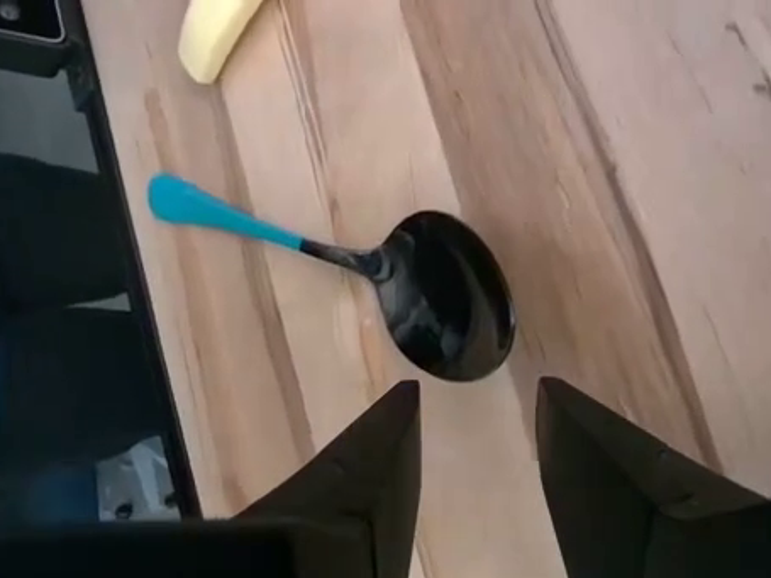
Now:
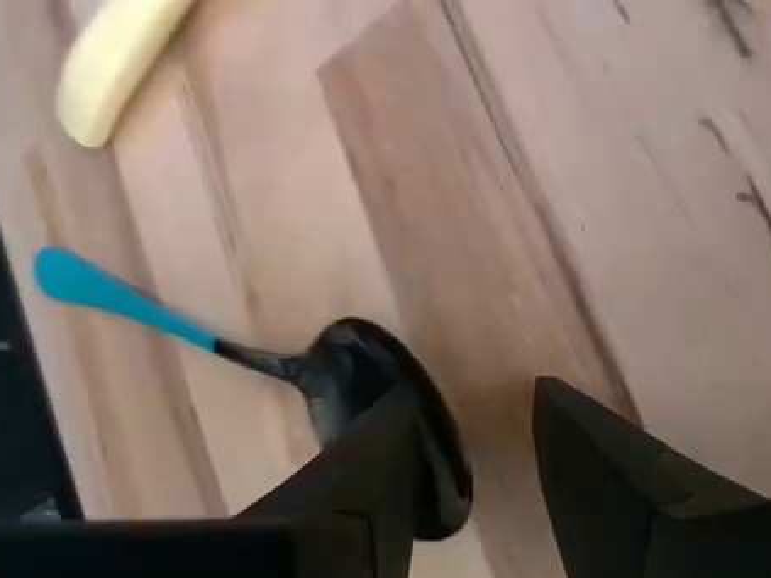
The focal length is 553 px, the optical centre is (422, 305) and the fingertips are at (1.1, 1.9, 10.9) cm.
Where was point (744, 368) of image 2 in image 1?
[753, 236]
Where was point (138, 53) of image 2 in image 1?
out of view
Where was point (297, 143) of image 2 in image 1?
[379, 66]
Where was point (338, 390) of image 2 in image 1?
[406, 270]
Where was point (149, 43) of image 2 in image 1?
out of view
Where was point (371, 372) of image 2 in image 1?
[435, 250]
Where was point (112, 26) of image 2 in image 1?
out of view
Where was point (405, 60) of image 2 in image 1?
out of view
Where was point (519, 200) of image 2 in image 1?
[566, 101]
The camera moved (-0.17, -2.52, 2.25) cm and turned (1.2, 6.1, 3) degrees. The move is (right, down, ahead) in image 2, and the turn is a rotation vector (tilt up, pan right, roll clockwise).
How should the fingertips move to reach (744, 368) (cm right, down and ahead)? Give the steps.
Same point in image 1: (753, 236)
Lens distortion: small
Corrected for the turn = (753, 236) rotated by (-1.2, -6.1, -3) degrees = (673, 236)
Disparity in y = 236 - 368 = -132 px
Pixels from centre = 236 - 305 = -69 px
Depth = (focal length * move down - pixels from centre * move ahead) / disparity = (553 * (-2.52) - (-69) * 2.25) / (-132) = (-1393.56 - (-155.25)) / (-132) = -1238.31 / (-132) = 9.4 cm
Right of the camera = (x - centre x) * depth / focal length = (744 - 422) * 9.4 / 553 = 5.5 cm
Down from the camera = (y - centre y) * depth / focal length = (368 - 305) * 9.4 / 553 = 1.1 cm
From the fingertips = (right, down, depth) - fingertips = (5.5, 1.1, 9.4) - (1.1, 1.9, 10.9) = (4.4, -0.8, -1.5) cm
Would the fingertips close on that exact spot? maybe
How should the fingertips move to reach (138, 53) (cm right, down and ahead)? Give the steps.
Same point in image 1: out of view, so can't triangulate
Depth by eye ≈ 15.6 cm
Right of the camera = (x - centre x) * depth / focal length = (138 - 422) * 15.6 / 553 = -8.0 cm
Down from the camera = (y - centre y) * depth / focal length = (53 - 305) * 15.6 / 553 = -7.1 cm
From the fingertips = (right, down, depth) - fingertips = (-8.0, -7.1, 15.6) - (1.1, 1.9, 10.9) = (-9.1, -9.0, 4.7) cm
Would the fingertips close on that exact spot? no
